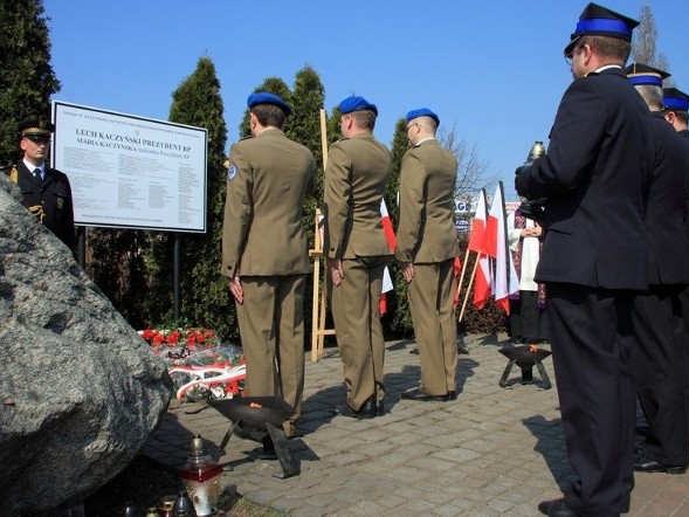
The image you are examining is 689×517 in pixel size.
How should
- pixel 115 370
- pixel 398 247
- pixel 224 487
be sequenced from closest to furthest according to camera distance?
pixel 115 370 → pixel 224 487 → pixel 398 247

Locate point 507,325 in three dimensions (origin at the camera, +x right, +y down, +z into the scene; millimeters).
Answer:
(2377, 983, 10637)

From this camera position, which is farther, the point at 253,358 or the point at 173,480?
the point at 253,358

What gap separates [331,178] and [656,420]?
2.72 meters

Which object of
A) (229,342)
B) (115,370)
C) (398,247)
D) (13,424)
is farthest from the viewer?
(229,342)

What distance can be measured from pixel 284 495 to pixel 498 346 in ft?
20.8

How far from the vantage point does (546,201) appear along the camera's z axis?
11.6 feet

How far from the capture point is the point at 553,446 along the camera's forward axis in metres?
4.78

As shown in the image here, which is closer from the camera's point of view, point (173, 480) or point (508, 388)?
point (173, 480)

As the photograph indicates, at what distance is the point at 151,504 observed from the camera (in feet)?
11.6

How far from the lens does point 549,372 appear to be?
767 centimetres

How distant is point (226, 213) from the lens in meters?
4.77

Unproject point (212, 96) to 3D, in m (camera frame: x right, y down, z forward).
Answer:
(-1.52, -1.86, 8.40)

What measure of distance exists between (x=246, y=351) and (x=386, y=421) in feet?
4.22

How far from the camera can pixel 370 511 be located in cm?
357

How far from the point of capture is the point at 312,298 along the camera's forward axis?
29.4 feet

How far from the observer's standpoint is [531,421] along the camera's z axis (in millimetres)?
5467

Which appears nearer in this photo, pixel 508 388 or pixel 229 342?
pixel 508 388

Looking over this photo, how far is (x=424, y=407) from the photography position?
5897 mm

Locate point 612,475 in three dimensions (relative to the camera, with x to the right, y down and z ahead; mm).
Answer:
(1200, 972, 3252)

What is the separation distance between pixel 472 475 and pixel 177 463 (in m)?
1.70

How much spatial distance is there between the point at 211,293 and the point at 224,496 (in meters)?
4.81

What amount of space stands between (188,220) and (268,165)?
3.10 m
